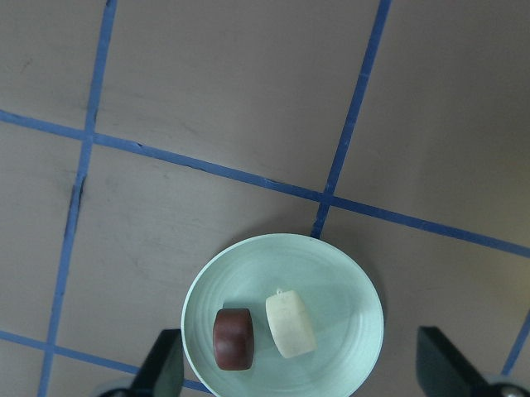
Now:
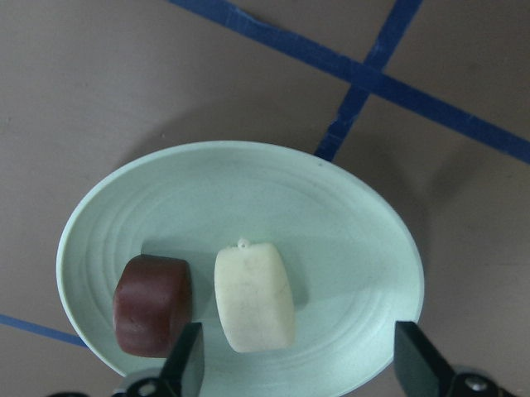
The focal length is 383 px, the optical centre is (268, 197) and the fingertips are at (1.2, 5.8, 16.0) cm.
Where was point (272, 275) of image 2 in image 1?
[296, 303]
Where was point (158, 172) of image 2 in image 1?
[232, 257]
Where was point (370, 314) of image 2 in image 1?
[360, 332]
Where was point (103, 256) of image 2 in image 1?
[202, 312]
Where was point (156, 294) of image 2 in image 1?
[235, 326]
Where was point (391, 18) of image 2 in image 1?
[331, 173]
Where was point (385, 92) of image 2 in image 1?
[337, 204]
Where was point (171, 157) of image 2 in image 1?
[240, 246]
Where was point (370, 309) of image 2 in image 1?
[359, 328]
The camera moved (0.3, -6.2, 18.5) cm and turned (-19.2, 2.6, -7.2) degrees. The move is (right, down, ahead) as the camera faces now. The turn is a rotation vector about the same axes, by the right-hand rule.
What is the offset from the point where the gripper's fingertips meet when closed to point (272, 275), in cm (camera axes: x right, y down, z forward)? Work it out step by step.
In image 1: (296, 303)
Lens distortion: small
Corrected for the turn = (296, 303) rotated by (19.2, -2.6, 7.2) degrees = (273, 174)
Disparity in y = 174 - 275 = -101 px
Pixels from centre = 174 - 197 = -23 px
Depth = (focal length * move down - pixels from centre * move ahead) / disparity = (383 * (-6.2) - (-23) * 18.5) / (-101) = (-2374.6 - (-425.5)) / (-101) = -1949.1 / (-101) = 19.3 cm
Right of the camera = (x - centre x) * depth / focal length = (272 - 268) * 19.3 / 383 = 0.2 cm
Down from the camera = (y - centre y) * depth / focal length = (275 - 197) * 19.3 / 383 = 3.9 cm
From the fingertips = (right, down, depth) - fingertips = (0.2, 3.9, 19.3) - (1.2, 5.8, 16.0) = (-1.0, -1.9, 3.3) cm
Between the fingers? no
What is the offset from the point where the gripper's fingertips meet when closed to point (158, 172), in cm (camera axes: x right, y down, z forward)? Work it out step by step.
In image 1: (232, 257)
Lens distortion: small
Corrected for the turn = (232, 257) rotated by (19.2, -2.6, 7.2) degrees = (215, 121)
Disparity in x = 215 - 158 = 57 px
Pixels from centre = 215 - 268 = -53 px
Depth = (focal length * move right - pixels from centre * move ahead) / disparity = (383 * 0.3 - (-53) * 18.5) / 57 = (114.9 - (-980.5)) / 57 = 1095.4 / 57 = 19.2 cm
Right of the camera = (x - centre x) * depth / focal length = (158 - 268) * 19.2 / 383 = -5.5 cm
Down from the camera = (y - centre y) * depth / focal length = (172 - 197) * 19.2 / 383 = -1.3 cm
From the fingertips = (right, down, depth) - fingertips = (-5.5, -1.3, 19.2) - (1.2, 5.8, 16.0) = (-6.7, -7.1, 3.2) cm
Between the fingers? no
